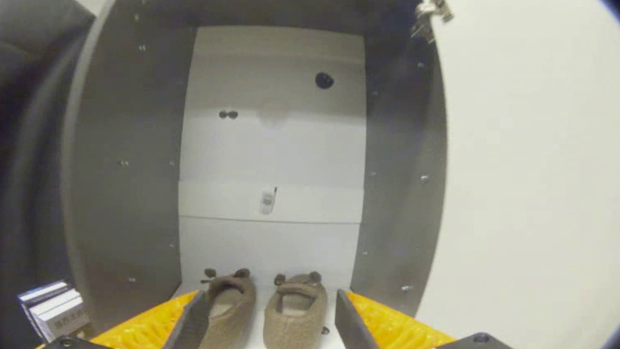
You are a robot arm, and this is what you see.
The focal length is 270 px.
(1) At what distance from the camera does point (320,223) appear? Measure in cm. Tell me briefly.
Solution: I'd estimate 50.9 cm.
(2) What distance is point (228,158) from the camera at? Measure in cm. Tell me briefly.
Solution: It's 48.6 cm away.
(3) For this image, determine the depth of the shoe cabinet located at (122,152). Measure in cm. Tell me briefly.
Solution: 26.3 cm, roughly.
